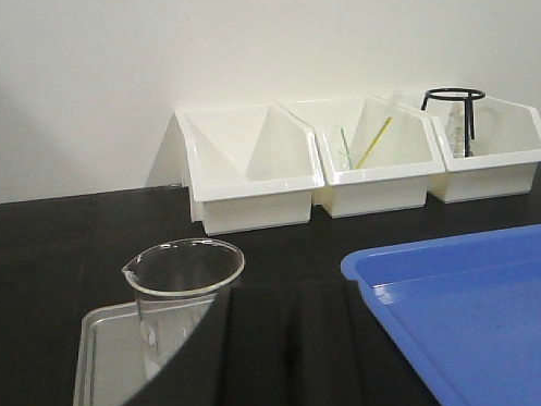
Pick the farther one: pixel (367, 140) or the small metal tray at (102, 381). The farther one is pixel (367, 140).
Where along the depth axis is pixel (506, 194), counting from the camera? Maybe 725 millimetres.
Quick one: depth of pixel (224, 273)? Roughly 371 millimetres.
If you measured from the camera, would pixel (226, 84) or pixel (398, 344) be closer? Pixel (398, 344) is closer to the camera.
